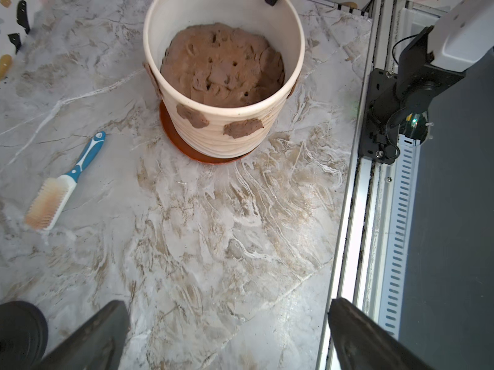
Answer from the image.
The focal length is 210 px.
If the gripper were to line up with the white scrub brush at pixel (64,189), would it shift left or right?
left
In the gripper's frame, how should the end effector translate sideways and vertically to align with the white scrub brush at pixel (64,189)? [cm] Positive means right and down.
[-28.3, 6.9]
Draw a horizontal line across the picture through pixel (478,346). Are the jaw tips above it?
yes
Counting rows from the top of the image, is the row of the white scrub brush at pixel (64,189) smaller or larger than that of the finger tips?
smaller
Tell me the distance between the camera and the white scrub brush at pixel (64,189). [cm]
35.9
